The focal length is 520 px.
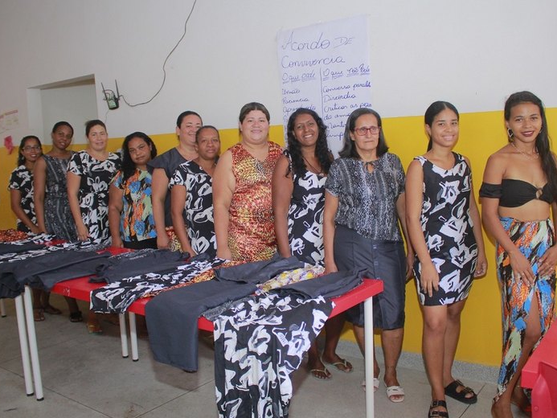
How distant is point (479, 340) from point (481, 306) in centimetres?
21

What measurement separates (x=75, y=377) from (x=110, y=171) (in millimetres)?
1603

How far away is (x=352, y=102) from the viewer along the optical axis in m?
3.27

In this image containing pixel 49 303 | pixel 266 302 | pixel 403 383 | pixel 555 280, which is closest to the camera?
pixel 266 302

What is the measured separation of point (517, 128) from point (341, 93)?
1172 mm

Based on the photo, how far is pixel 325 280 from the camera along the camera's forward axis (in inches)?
88.7

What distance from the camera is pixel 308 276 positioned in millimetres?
2437

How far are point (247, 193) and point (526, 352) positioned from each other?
169 cm

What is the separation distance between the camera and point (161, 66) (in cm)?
444

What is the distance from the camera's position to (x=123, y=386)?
10.7ft

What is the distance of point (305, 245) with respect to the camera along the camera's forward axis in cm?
304

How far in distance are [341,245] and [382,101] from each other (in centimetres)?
98

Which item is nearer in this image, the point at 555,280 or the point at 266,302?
the point at 266,302

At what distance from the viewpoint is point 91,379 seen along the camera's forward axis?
11.1 feet

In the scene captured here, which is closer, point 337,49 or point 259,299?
point 259,299

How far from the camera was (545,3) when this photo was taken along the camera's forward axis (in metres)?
2.57

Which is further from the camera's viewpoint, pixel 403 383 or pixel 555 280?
pixel 403 383

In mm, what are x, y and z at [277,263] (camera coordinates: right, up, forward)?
(-4, -264, 2510)

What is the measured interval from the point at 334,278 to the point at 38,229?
11.3ft

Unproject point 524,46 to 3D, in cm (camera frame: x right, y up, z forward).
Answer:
(127, 84, 265)

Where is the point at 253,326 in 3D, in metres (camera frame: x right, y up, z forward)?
(-0.09, -0.43, 1.89)

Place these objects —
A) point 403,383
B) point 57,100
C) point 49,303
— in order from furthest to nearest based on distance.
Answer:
1. point 57,100
2. point 49,303
3. point 403,383

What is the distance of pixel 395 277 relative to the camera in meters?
2.77
